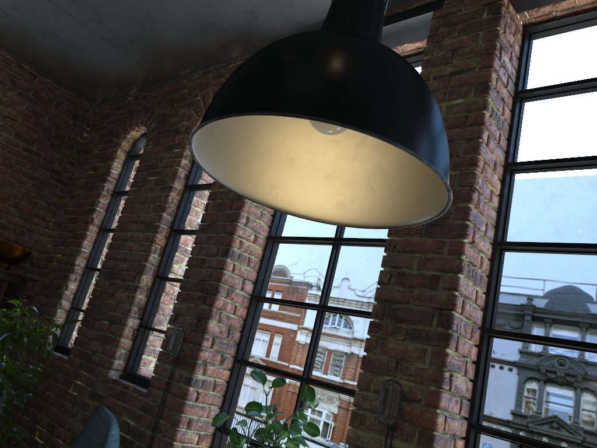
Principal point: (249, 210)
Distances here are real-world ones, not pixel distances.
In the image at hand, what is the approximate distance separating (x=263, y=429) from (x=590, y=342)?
4.31 feet

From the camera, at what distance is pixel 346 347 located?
2.31 metres

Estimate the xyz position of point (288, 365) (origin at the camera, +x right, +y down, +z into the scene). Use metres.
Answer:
(0.19, 0.75, 2.49)

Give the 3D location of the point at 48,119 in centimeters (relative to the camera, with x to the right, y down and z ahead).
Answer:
(-172, -77, 438)

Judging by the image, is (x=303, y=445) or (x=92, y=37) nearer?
(x=303, y=445)

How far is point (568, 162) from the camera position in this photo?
6.37 ft

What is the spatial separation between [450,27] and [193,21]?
1.53 m

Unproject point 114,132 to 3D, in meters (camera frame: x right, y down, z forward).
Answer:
(-1.11, -0.64, 4.22)

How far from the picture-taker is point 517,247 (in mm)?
1950

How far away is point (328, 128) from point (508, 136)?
141cm

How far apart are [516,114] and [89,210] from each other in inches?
118

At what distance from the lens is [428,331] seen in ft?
5.84

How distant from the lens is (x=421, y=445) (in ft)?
5.42

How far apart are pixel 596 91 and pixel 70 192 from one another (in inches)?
146

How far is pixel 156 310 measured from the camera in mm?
3134

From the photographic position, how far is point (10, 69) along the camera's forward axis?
4171 millimetres

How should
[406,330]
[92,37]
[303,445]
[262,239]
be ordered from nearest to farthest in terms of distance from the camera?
[406,330] < [303,445] < [262,239] < [92,37]

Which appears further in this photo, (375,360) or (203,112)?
(203,112)

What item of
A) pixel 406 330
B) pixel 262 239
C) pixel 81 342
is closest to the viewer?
pixel 406 330

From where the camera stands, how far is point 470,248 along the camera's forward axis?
72.8 inches

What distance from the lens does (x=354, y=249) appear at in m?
2.49

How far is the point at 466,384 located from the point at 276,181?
1.10m

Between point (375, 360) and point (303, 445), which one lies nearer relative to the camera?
point (375, 360)
